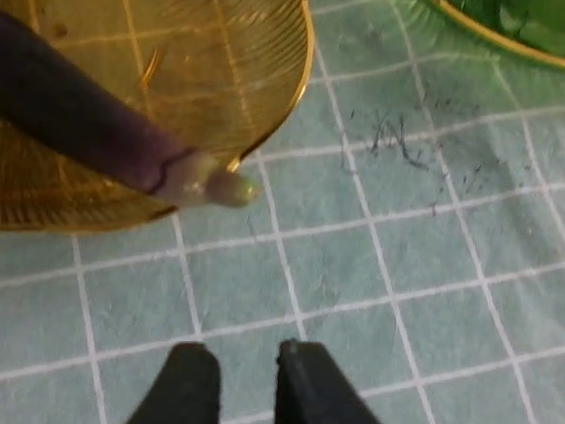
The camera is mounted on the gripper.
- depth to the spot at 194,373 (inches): 4.1
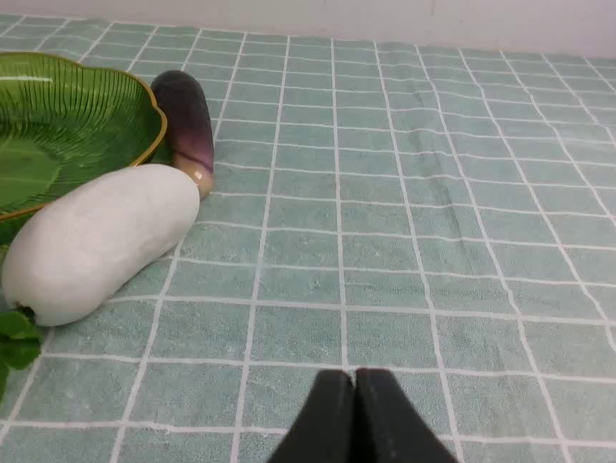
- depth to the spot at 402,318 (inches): 13.8
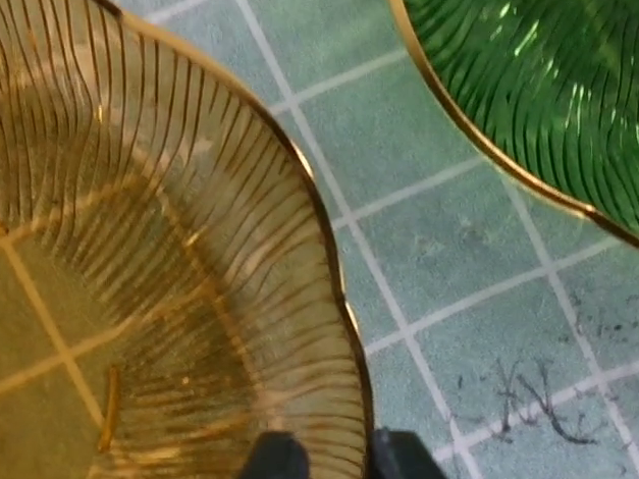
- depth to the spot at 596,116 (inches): 11.1
